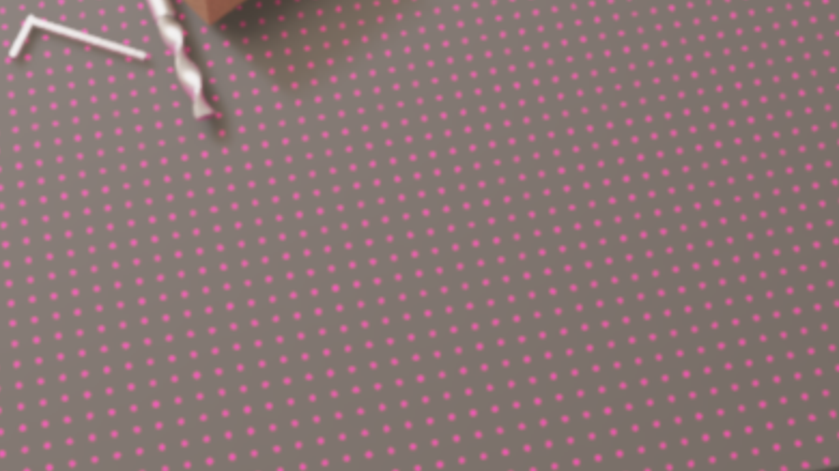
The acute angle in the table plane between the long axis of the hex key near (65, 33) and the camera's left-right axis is 18°.
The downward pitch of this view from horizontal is 67°.
